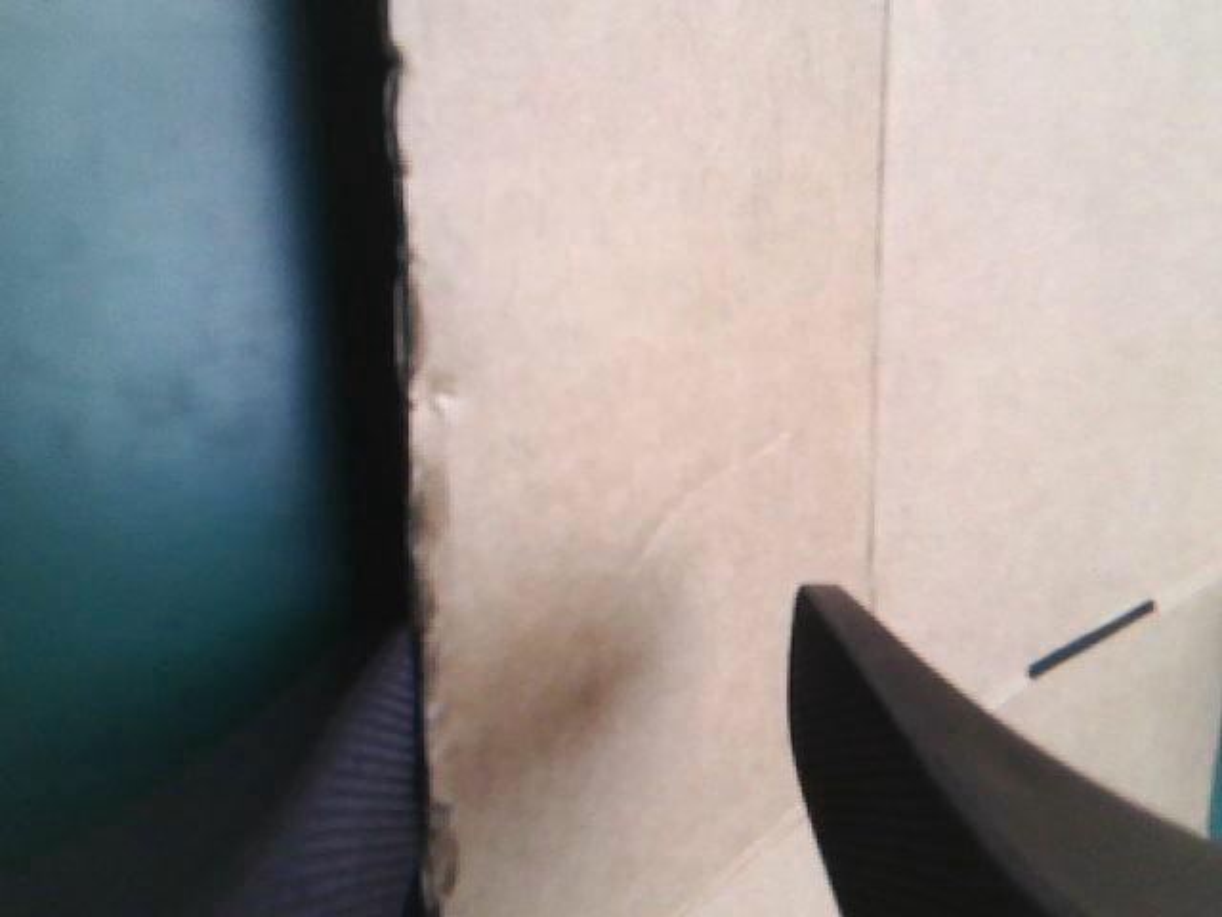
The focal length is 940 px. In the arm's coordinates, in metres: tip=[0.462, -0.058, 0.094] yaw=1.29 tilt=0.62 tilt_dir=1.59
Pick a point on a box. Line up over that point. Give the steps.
Box: pixel (650, 287)
Going straight down, the gripper lands at: (577, 635)
Error right in the image ≈ 0.013 m
Error up in the image ≈ 0.046 m
Image right, in the arm's axes = (cos(yaw), sin(yaw)) = (cos(1.29), sin(1.29)) = (0.277, 0.961)
Image up, in the arm's axes = (-sin(yaw), cos(yaw)) = (-0.961, 0.277)
Move = error right × image right + error up × image up = 0.013 × (0.277, 0.961) + 0.046 × (-0.961, 0.277) = (-0.041, 0.025) m
Target = tip + move = (0.462, -0.058) + (-0.041, 0.025) = (0.421, -0.033) m
Length of the move = √((-0.041)² + 0.025²) = 0.048 m
Lined up before the move (within 0.02 m)? 0.048 ≥ 0.02, so no
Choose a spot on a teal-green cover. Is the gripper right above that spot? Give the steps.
Teal-green cover: pixel (172, 381)
Going straight down, the gripper lands at: (577, 635)
Error right in the image ≈ -0.046 m
Error up in the image ≈ 0.040 m
Image right, in the arm's axes = (cos(yaw), sin(yaw)) = (cos(1.29), sin(1.29)) = (0.277, 0.961)
Image up, in the arm's axes = (-sin(yaw), cos(yaw)) = (-0.961, 0.277)
Move = error right × image right + error up × image up = -0.046 × (0.277, 0.961) + 0.040 × (-0.961, 0.277) = (-0.051, -0.033) m
Target = tip + move = (0.462, -0.058) + (-0.051, -0.033) = (0.411, -0.091) m
Length of the move = √((-0.051)² + (-0.033)²) = 0.061 m
Lined up (within 0.02 m)? 0.061 ≥ 0.02, so no
